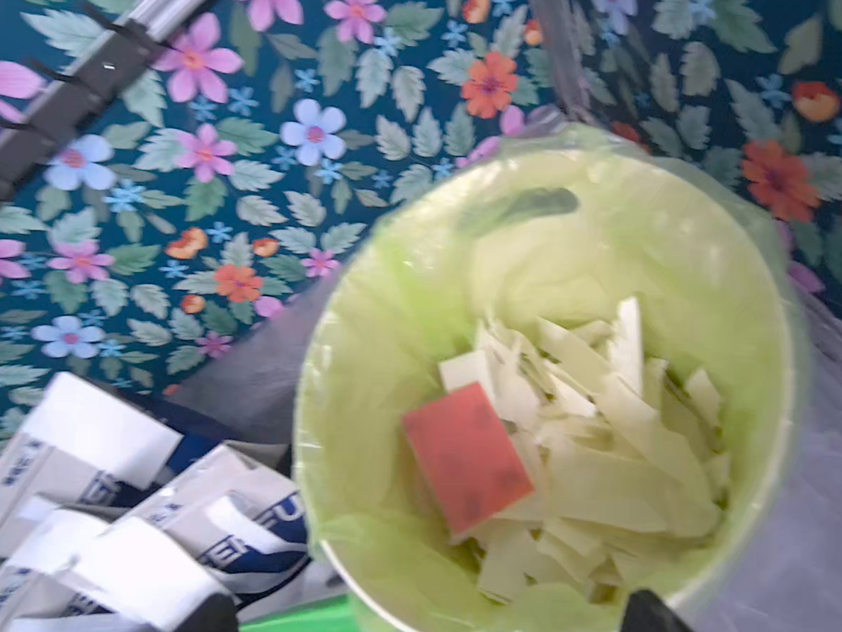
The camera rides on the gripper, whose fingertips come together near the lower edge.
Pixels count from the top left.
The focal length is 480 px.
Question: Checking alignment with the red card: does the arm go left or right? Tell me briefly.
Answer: The red card lies to the gripper's right.

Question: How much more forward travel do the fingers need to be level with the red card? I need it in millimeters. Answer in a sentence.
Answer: Along the tool axis, the red card sits beyond the tool tip by 218mm.

